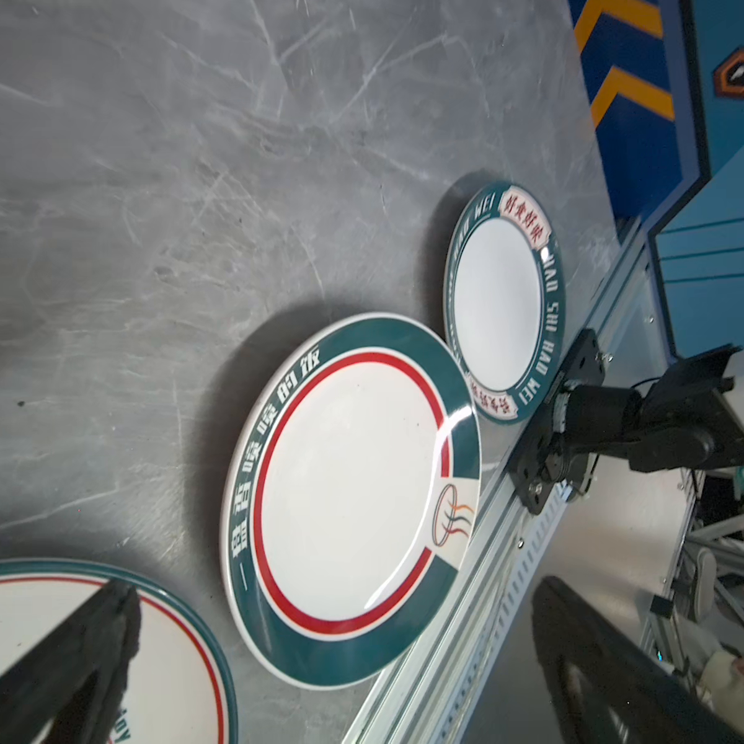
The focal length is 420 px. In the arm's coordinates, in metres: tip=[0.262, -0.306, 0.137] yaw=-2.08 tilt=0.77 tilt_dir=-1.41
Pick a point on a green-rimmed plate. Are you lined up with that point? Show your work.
Green-rimmed plate: pixel (351, 484)
Going straight down, the gripper lands at: (165, 478)
Gap right in the picture ~ 0.111 m
Gap up in the picture ~ -0.022 m
Picture right, in the arm's axes = (cos(yaw), sin(yaw)) = (cos(-2.08), sin(-2.08)) = (-0.487, -0.873)
Picture up, in the arm's axes = (-sin(yaw), cos(yaw)) = (0.873, -0.487)
Move = gap right * picture right + gap up * picture up = 0.111 * (-0.487, -0.873) + (-0.022) * (0.873, -0.487) = (-0.073, -0.086) m
Goal = tip + move = (0.262, -0.306) + (-0.073, -0.086) = (0.189, -0.392) m
Length of the move = sqrt((-0.073)**2 + (-0.086)**2) = 0.113 m
Lined up (within 0.02 m)? 0.113 >= 0.02, so no
